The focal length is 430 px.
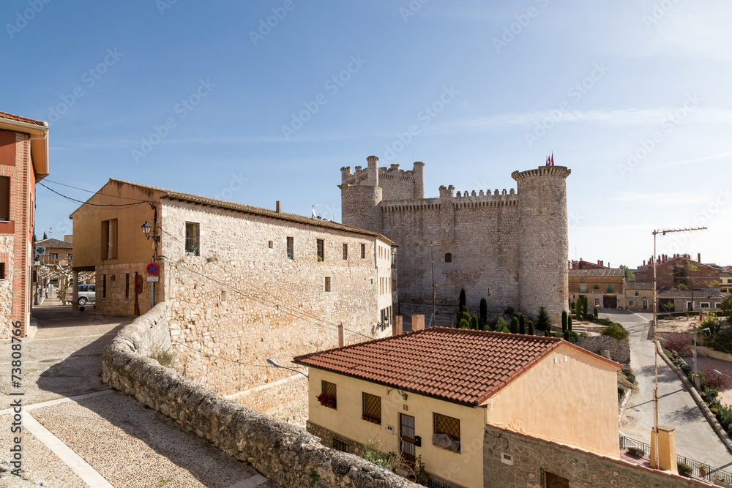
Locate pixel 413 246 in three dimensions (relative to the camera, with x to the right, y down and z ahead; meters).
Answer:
(4.70, 0.22, 41.94)

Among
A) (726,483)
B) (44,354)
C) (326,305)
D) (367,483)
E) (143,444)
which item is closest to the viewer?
(367,483)

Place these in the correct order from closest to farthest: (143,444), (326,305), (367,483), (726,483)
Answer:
(367,483)
(143,444)
(726,483)
(326,305)

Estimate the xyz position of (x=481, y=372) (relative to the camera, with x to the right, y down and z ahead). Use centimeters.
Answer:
(254, 284, 944)

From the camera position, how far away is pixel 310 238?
21.8 m

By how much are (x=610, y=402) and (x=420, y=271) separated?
2980cm

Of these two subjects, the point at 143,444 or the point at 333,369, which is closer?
the point at 143,444

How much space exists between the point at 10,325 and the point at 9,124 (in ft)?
17.2

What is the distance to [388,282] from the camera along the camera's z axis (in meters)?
32.2

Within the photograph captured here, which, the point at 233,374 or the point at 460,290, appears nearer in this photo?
the point at 233,374

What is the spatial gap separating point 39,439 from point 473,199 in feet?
126

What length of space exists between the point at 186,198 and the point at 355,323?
13502 millimetres

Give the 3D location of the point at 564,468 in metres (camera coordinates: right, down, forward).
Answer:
(3.26, 3.70, 7.06)

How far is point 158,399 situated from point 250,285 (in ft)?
39.6

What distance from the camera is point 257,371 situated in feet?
59.0

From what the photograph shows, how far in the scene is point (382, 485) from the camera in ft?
12.9

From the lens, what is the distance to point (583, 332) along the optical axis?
35.6m

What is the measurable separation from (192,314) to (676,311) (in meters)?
61.0

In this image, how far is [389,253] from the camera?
109ft

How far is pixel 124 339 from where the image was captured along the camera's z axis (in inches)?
324

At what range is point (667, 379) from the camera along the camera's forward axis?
30062mm

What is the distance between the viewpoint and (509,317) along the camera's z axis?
37.6 meters

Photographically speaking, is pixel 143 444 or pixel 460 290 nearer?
pixel 143 444
